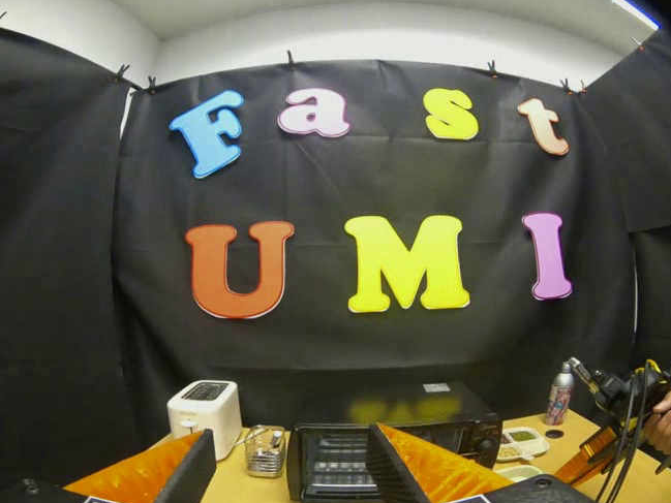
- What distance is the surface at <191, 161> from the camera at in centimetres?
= 98.0
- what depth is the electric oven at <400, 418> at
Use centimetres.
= 41.8
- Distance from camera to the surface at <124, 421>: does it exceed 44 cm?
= Yes.
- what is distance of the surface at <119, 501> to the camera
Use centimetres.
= 5.5
